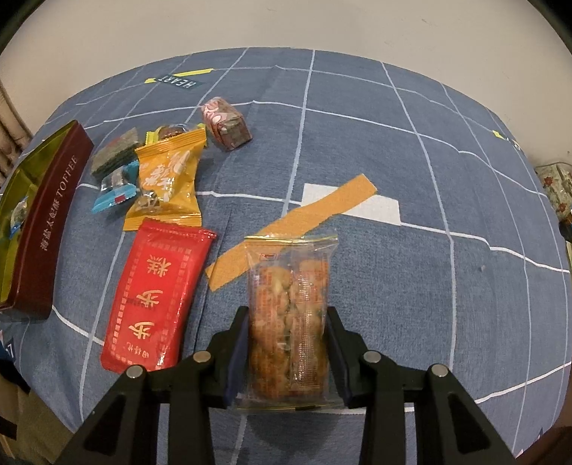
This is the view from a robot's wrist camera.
[request] Would you say the red packet located at (154, 296) or the cloth located at (421, 255) is farther from the camera?
[reply] the cloth
[request] Next, the distance between the red packet located at (154, 296) and the cloth located at (421, 255). [centimeters] No need to be exact.
[reply] around 17 centimetres
[request] The spot at pixel (296, 313) is how far from the camera? [centimeters] No need to be exact.
[reply] around 10 centimetres
